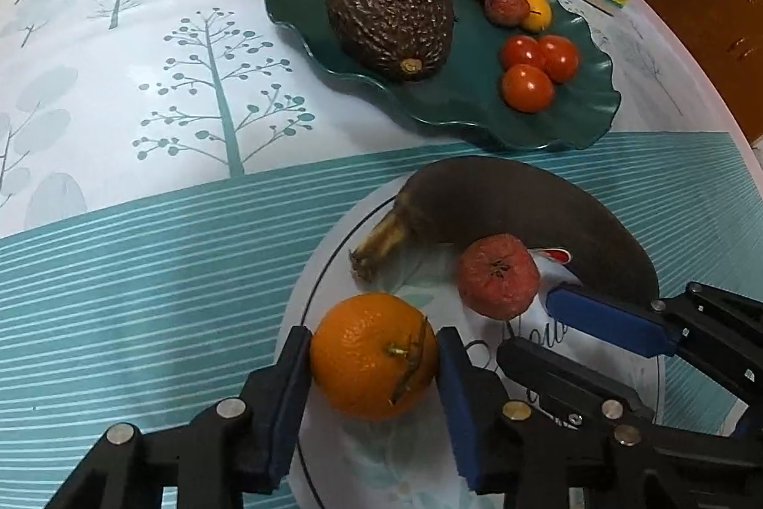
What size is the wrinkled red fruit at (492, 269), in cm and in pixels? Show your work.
Physical span ≈ 3.1 cm
Endpoints: (478, 240), (516, 317)
Span in pixels = sqrt((516 - 478)^2 + (317 - 240)^2) = 86 px
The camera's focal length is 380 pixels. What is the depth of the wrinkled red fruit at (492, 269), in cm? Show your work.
Depth = focal length * physical span / span in pixels = 380 * 3.1 / 86 = 13.7 cm
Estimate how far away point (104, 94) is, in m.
0.148
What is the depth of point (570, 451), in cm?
6.5
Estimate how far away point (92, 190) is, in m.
0.130
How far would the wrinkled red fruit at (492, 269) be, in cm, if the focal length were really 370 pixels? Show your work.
Depth = focal length * physical span / span in pixels = 370 * 3.1 / 86 = 13.3 cm
